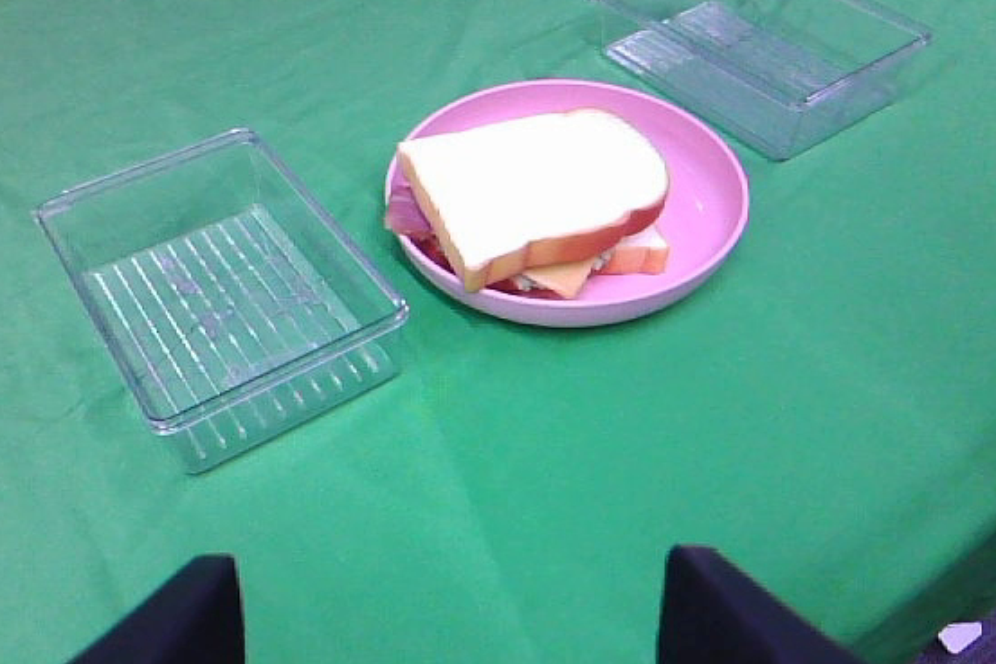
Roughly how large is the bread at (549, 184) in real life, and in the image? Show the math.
True span ≈ 13.9 cm
Opposite edges: (427, 219), (660, 154)
Span in pixels = √((660 − 427)² + (219 − 154)²) = 242 px
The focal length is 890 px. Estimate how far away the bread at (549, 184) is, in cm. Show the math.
Depth = focal length × true span / span in pixels = 890 × 13.9 / 242 = 51.1 cm
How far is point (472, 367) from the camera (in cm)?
47.2
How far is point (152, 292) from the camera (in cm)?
51.6
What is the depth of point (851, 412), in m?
0.448
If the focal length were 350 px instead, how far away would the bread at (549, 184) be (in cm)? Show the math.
Depth = focal length × true span / span in pixels = 350 × 13.9 / 242 = 20.1 cm
